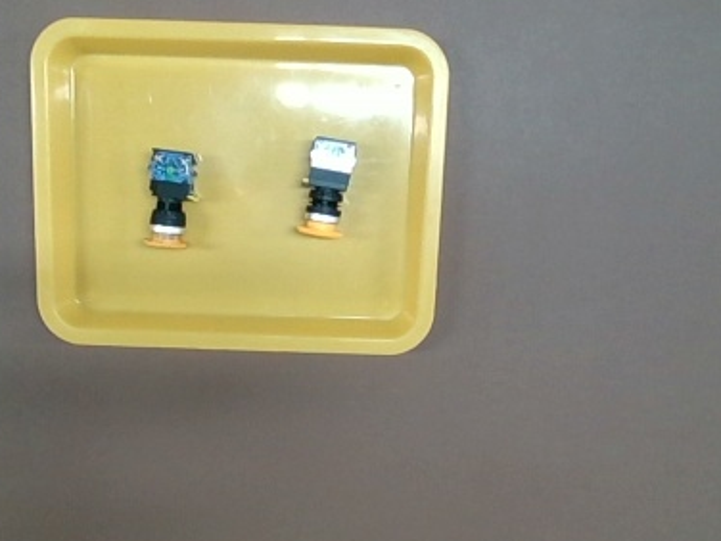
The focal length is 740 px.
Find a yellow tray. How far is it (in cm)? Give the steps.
Pixel: (242, 96)
Edge pixels: (35, 179), (439, 193)
Size in pixels = sqrt((439 - 35)^2 + (193 - 179)^2) = 404 px
Real size: about 33.1 cm
Depth = focal length * real size / size in pixels = 740 * 33.1 / 404 = 60.6 cm
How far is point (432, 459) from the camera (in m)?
0.67
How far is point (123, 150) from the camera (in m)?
0.63
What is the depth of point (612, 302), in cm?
64.3
